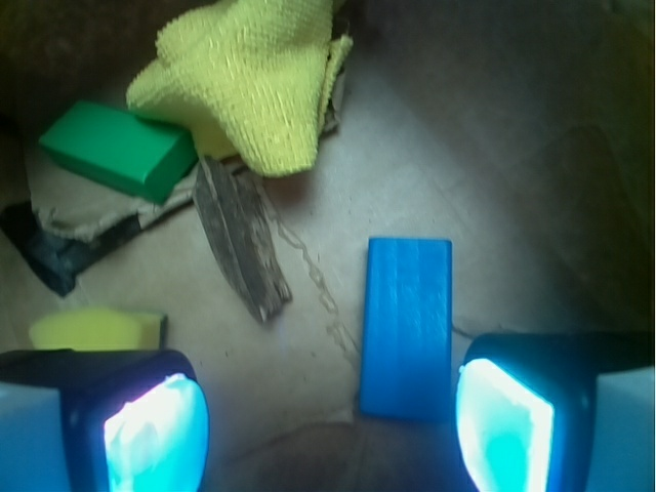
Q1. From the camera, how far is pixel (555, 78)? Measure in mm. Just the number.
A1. 96

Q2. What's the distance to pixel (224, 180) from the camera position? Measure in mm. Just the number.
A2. 133

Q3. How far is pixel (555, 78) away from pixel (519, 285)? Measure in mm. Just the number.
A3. 72

